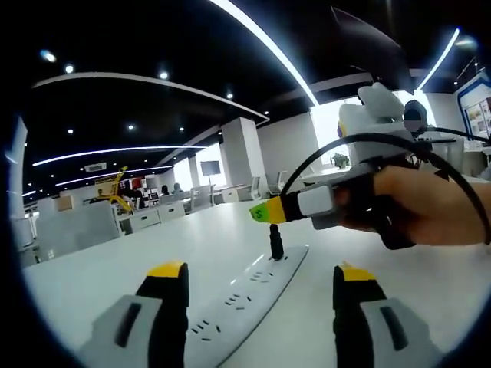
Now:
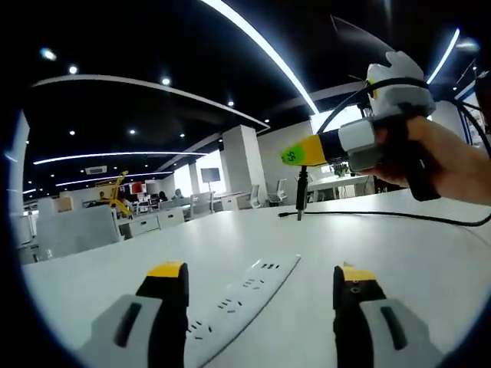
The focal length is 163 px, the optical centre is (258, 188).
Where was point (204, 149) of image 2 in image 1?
[203, 142]
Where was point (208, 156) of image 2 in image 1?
[207, 149]
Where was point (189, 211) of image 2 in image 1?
[190, 205]
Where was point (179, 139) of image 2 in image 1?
[178, 133]
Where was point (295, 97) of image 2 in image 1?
[295, 89]
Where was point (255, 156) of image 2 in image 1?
[255, 149]
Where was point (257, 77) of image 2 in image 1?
[256, 69]
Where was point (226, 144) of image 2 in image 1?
[226, 137]
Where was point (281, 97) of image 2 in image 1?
[281, 89]
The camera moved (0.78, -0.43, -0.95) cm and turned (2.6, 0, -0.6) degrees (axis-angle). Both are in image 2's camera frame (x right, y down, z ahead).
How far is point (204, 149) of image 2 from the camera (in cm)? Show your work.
Match in image 1: (203, 142)
Lens distortion: small
Without the rotation = (203, 142) rotated by (-2.6, 0, 0.6) degrees = (204, 149)
Shift in x = 204 - 204 = 0 px, too small to triangulate
Estimated depth ≈ 586.7 cm
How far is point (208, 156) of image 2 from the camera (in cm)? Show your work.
Match in image 1: (207, 149)
Lens distortion: small
Without the rotation = (207, 149) rotated by (-2.6, 0, 0.6) degrees = (208, 156)
Shift in x = 208 - 208 = 0 px, too small to triangulate
Estimated depth ≈ 620.6 cm
